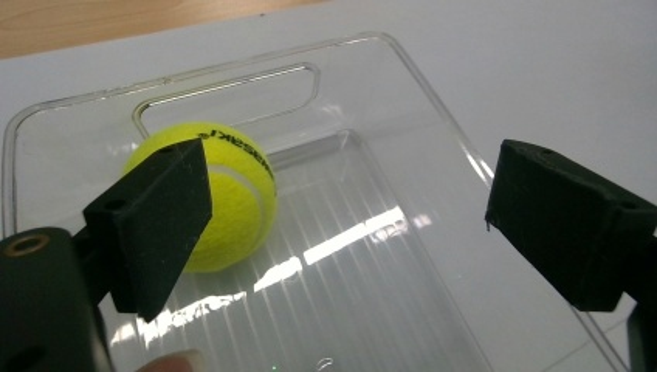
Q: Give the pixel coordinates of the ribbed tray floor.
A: x=403, y=272
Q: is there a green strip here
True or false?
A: False.
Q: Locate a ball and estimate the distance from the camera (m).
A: x=233, y=199, 0.130 meters
